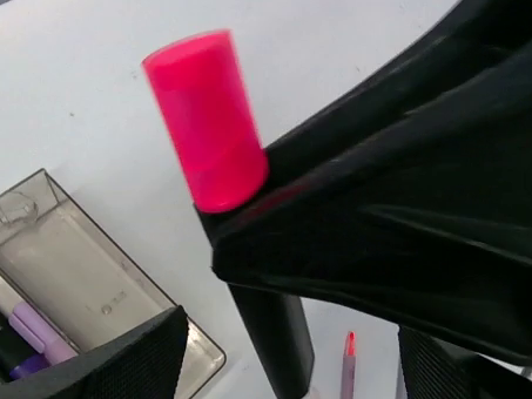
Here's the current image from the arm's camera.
To approach the purple highlighter at <26, 322> from its side facing toward the gripper, should you come in from the left or right, in the camera's view?
Options: left | right
right
Which of the two gets the smaller horizontal pixel coordinate, the pink pen at <350, 360> or the purple highlighter at <26, 322>?
Options: the pink pen | the purple highlighter
the purple highlighter
If the camera were level and pointing due north, would the pink pen at <350, 360> be toward the west or east?
Options: east | west
east
